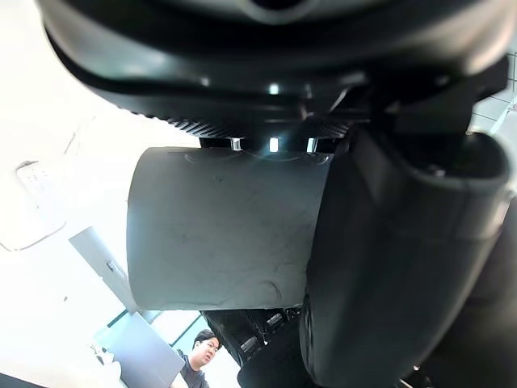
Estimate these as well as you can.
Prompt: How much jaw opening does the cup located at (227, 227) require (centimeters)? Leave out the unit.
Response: 5.7

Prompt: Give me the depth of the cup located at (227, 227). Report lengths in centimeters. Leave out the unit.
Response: 7.3

